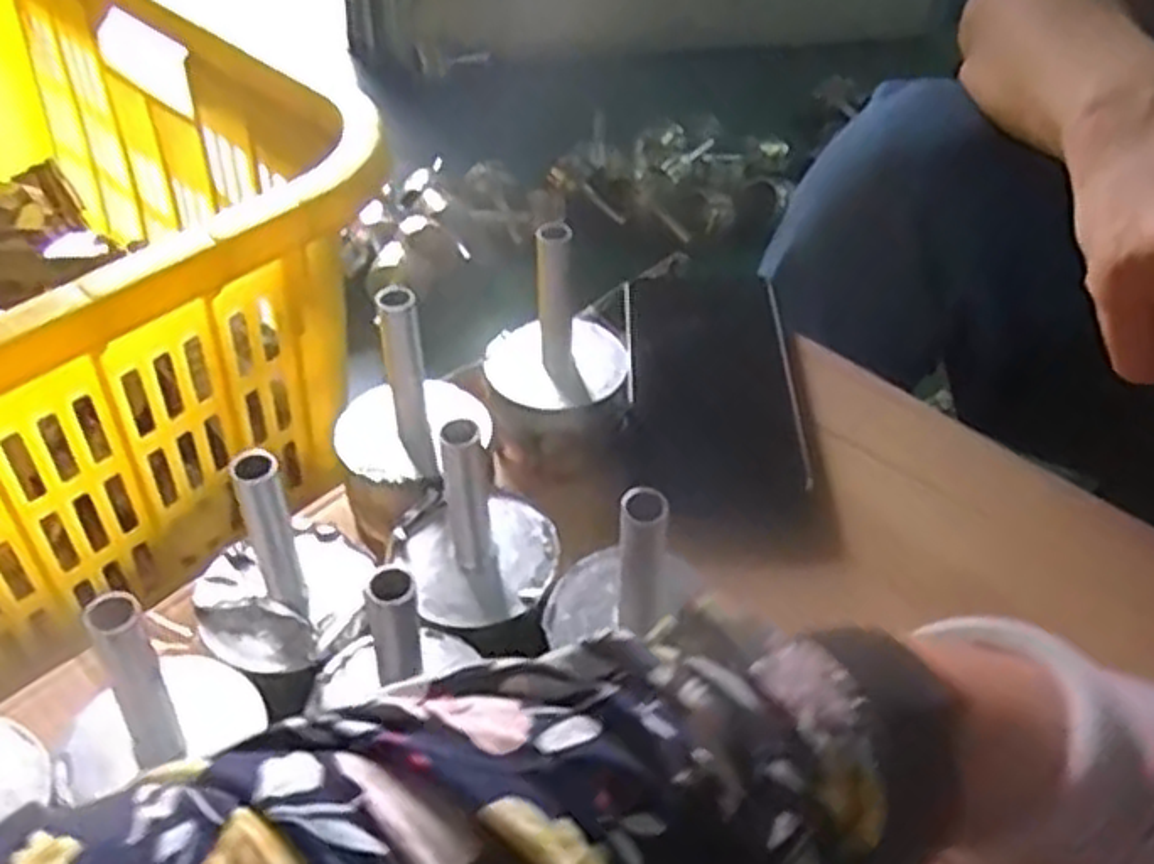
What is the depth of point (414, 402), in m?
0.378
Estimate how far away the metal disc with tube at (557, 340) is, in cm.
43.7
